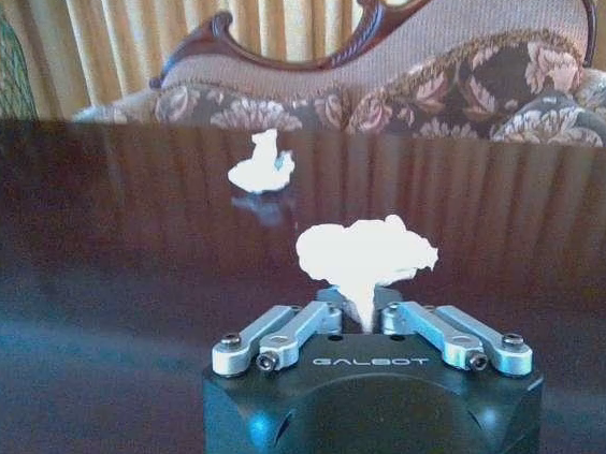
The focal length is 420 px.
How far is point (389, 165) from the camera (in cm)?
42.7
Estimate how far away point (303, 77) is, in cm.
162.2
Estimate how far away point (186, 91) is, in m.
1.49
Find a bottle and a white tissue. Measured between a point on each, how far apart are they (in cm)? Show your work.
Bottle: at (14, 93), depth ≈ 191.2 cm
White tissue: at (265, 172), depth ≈ 37.2 cm
Difference across the image ≈ 148.8 cm
Depth difference = 191.2 - 37.2 = 154.0 cm
Straight-line distance = √(difference across the image² + depth difference²) = √(148.8² + 154.0²) = 214.1 cm
